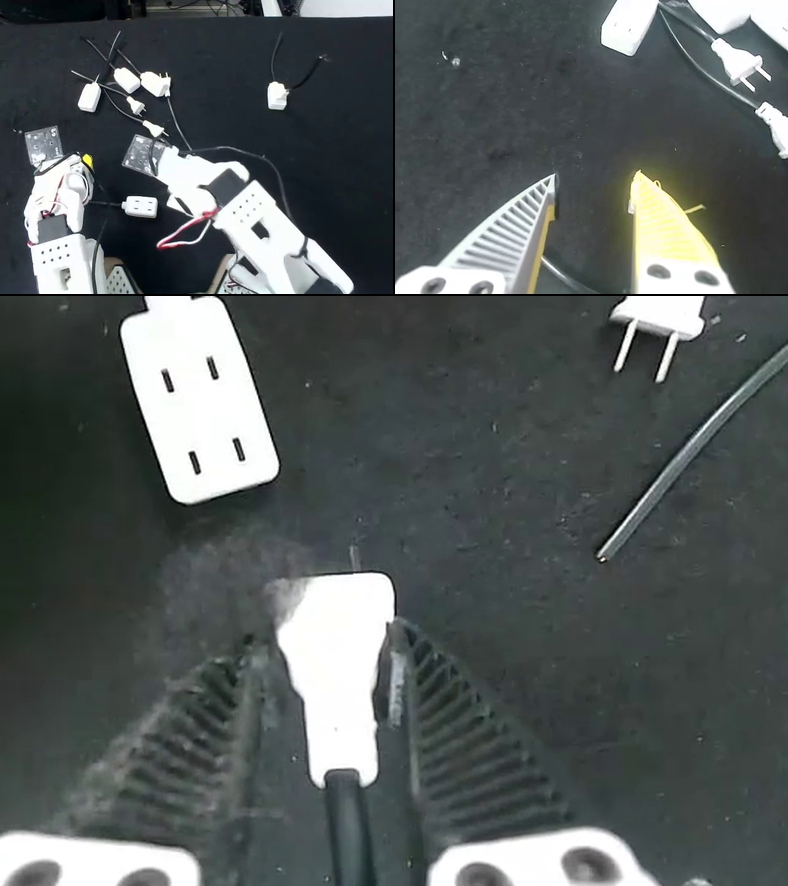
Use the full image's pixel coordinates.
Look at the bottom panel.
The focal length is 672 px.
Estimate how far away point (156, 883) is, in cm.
7.3
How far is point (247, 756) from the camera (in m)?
0.10
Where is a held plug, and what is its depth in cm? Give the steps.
Location: (336, 629)
Endpoints: (333, 575), (333, 768)
Apparent span = 768 - 575 = 193 px
True span: about 3.4 cm
Distance from the camera = focal length * true span / apparent span = 672 * 3.4 / 193 = 11.8 cm
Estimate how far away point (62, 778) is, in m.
0.20
